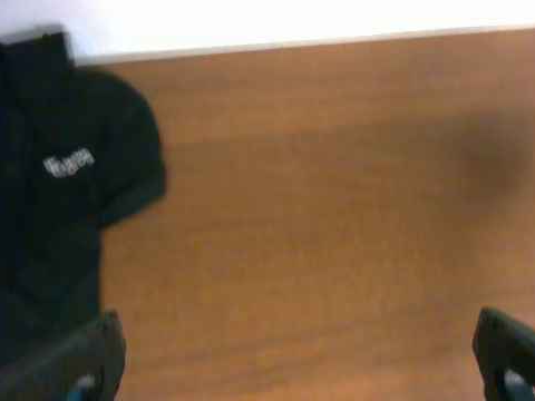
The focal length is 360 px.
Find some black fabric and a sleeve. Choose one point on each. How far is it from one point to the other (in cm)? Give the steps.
Black fabric: pixel (54, 168), depth ≈ 40.0 cm
Sleeve: pixel (130, 166), depth ≈ 40.5 cm
Difference in the image plane ≈ 8.5 cm
Depth difference = 40.5 − 40.0 = 0.5 cm
Straight-line distance = √(difference in the image plane² + depth difference²) = √(8.5² + 0.5²) = 8.5 cm
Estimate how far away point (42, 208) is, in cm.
38.4
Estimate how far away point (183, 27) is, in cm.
46.2
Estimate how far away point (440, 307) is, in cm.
36.6
